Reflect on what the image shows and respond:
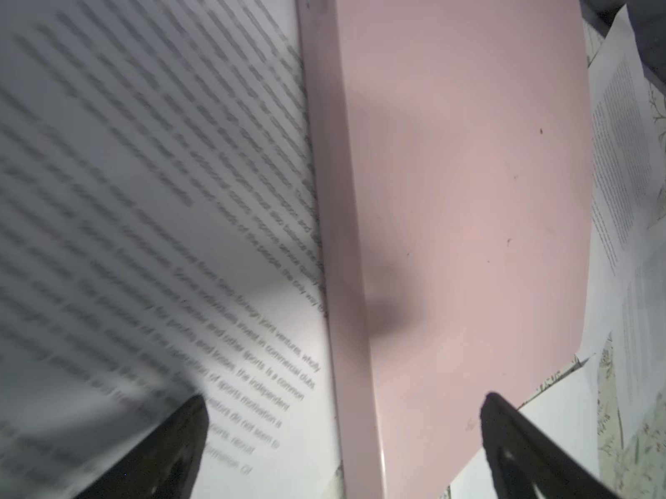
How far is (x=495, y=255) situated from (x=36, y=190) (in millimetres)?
178

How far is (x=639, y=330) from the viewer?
1.039 ft

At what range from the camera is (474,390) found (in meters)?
0.140

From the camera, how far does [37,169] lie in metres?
0.082

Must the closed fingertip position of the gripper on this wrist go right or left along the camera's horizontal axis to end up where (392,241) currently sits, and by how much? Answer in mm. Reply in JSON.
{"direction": "right", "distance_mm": 21}

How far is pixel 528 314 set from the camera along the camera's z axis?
0.536ft

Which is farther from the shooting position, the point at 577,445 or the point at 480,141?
the point at 577,445

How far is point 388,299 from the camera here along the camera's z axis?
0.365ft

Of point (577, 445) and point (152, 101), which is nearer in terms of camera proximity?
point (152, 101)

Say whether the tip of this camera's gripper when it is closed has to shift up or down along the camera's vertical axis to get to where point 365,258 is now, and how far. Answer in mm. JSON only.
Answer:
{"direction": "up", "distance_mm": 48}

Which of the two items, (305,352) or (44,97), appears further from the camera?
(305,352)

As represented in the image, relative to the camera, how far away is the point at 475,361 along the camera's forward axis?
13.8cm

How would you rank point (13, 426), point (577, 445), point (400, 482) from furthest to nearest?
point (577, 445) > point (400, 482) > point (13, 426)

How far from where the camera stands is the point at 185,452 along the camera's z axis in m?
0.083

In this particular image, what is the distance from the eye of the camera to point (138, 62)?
9.1 centimetres

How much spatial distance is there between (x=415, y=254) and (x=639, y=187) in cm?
37.2

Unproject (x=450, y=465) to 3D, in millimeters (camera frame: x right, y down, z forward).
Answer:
(58, 99, 135)

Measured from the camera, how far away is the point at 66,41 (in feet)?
0.275

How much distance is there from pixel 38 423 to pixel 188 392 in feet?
0.124

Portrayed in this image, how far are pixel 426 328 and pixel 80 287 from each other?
0.124m

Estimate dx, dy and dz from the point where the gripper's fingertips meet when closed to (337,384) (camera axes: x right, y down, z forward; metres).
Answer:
(-0.001, 0.005, 0.030)

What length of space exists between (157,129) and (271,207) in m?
0.043

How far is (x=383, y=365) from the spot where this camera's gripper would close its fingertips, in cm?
2.6

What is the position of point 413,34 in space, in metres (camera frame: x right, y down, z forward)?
(0.032, -0.079, 0.108)

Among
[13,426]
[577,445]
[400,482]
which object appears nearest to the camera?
[13,426]

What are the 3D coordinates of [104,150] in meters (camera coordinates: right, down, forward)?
(-0.070, -0.028, 0.089)

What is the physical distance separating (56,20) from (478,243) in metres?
0.168
